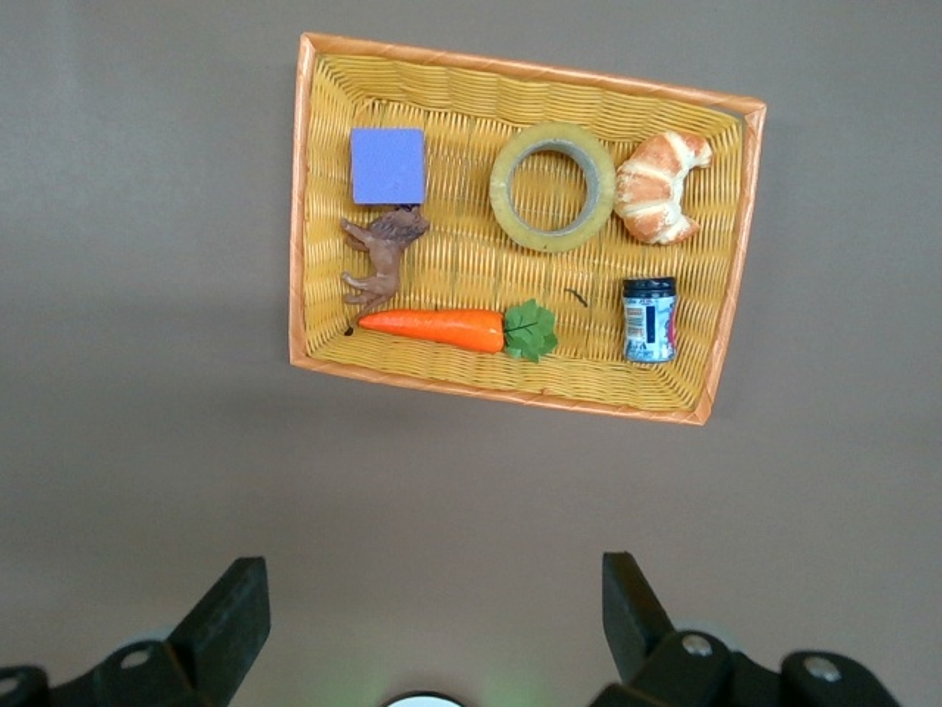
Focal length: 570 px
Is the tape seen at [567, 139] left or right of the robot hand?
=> right
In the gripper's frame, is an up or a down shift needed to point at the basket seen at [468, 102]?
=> up
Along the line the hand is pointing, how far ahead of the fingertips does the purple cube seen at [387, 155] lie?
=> 13.1 in
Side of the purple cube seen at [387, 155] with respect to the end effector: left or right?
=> left
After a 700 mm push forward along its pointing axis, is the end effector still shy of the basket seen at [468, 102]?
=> no
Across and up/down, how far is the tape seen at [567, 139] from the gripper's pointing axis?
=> 3.7 in to the right, 8.1 in up
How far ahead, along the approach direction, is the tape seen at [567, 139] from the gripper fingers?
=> 13.5 in
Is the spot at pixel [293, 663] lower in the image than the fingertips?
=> yes
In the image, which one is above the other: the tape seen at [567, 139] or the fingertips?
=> the tape seen at [567, 139]
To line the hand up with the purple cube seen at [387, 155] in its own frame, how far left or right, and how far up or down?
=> 2.3 in to the left, 7.4 in up
